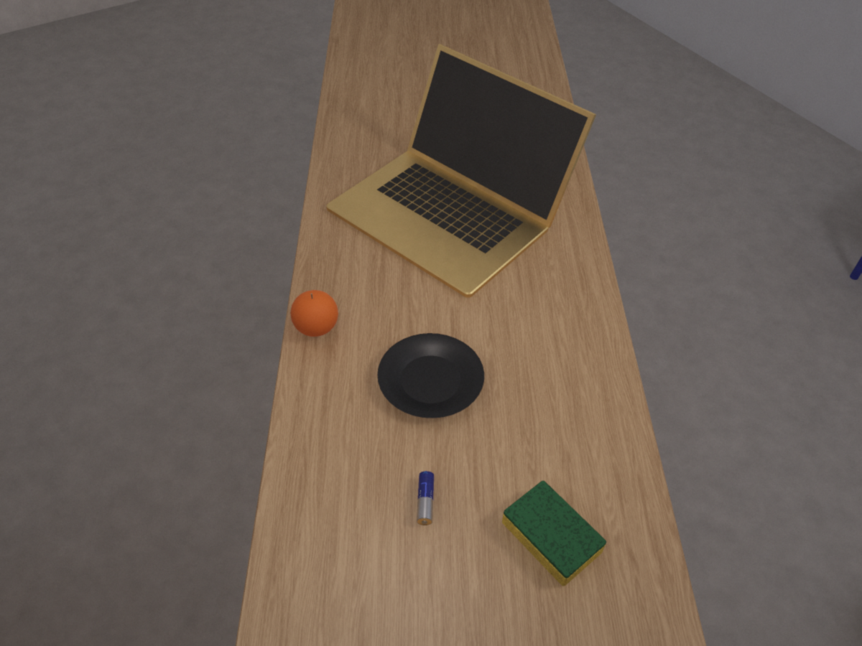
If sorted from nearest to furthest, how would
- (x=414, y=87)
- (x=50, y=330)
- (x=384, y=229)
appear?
(x=384, y=229), (x=414, y=87), (x=50, y=330)

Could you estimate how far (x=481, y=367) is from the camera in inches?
45.52

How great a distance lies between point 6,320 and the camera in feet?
7.953

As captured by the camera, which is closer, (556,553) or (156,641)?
(556,553)

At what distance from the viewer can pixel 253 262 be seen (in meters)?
2.618

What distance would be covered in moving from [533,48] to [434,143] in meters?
0.519

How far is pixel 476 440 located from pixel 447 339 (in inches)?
7.10

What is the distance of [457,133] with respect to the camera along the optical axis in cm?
144.8

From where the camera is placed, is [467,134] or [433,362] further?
[467,134]

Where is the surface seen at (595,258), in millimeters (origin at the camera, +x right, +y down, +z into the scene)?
(292, -114, 1343)

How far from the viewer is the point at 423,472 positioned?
3.380 ft

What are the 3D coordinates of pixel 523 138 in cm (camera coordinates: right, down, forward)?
(16.7, -33.4, 136.8)

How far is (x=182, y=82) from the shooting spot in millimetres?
3362

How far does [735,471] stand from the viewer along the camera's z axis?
2.101m

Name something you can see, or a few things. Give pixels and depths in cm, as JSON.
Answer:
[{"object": "laptop", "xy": [471, 174], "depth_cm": 145.0}, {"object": "plate", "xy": [430, 375], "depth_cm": 116.0}]

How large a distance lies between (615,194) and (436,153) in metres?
1.579

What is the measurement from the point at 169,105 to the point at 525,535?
2862 millimetres

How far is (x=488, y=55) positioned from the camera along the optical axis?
1.800 m
